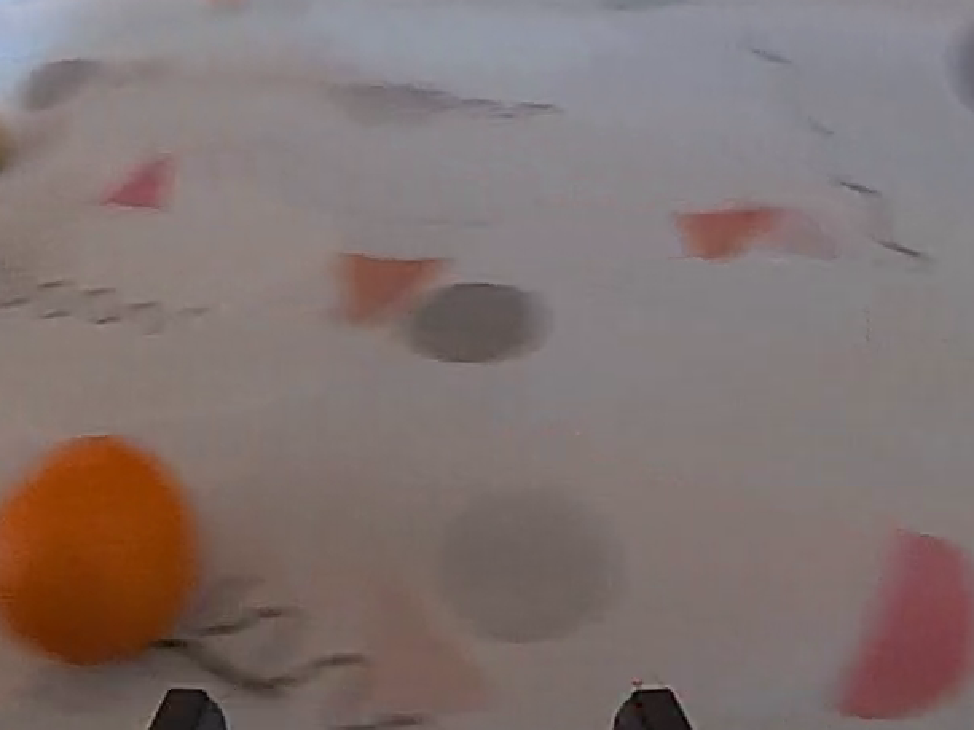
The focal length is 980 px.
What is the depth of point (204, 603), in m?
0.18
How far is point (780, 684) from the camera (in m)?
0.15
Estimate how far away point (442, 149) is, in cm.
26.4
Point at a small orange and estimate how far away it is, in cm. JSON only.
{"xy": [88, 565], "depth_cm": 15.4}
